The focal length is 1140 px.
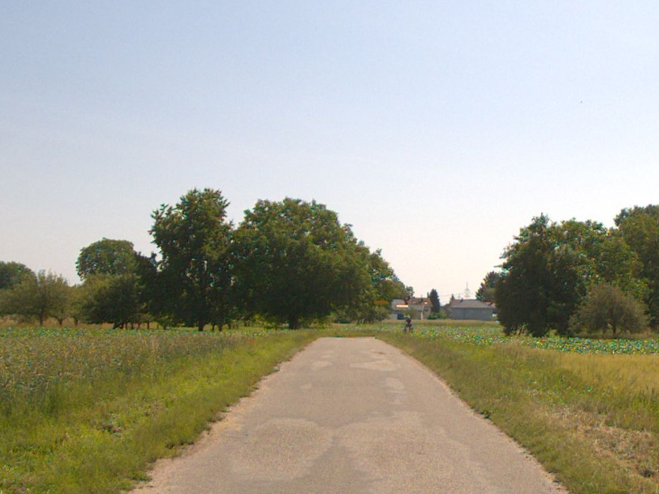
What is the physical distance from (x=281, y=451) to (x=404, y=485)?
2.61 metres

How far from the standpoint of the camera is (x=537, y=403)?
51.0 feet

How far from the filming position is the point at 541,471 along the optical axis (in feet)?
34.3

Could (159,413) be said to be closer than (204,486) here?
No

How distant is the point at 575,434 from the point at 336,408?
5059 mm

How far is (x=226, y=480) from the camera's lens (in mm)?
9925

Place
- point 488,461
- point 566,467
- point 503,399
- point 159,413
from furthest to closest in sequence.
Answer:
point 503,399, point 159,413, point 488,461, point 566,467

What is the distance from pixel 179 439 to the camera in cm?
1286

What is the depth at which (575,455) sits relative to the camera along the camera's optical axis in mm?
10763

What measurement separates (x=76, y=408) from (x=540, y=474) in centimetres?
626

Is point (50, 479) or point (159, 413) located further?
point (159, 413)

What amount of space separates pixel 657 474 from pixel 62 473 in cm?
504

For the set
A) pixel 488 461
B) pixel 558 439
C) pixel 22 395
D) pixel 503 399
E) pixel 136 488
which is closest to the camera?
pixel 136 488

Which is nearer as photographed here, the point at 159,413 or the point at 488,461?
the point at 488,461

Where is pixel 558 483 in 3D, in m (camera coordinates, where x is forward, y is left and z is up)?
(9.84, -2.01, -1.97)

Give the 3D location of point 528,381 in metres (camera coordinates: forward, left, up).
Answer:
(18.81, -3.31, -2.14)

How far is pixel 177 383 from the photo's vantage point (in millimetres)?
19788

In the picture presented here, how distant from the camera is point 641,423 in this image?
12935 mm

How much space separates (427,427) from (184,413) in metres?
3.05

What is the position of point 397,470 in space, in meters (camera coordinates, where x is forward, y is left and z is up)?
(10.31, -0.62, -1.94)

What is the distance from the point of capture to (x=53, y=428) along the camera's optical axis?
12158mm

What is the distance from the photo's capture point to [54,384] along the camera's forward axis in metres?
14.5

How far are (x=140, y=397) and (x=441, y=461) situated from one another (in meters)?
7.02
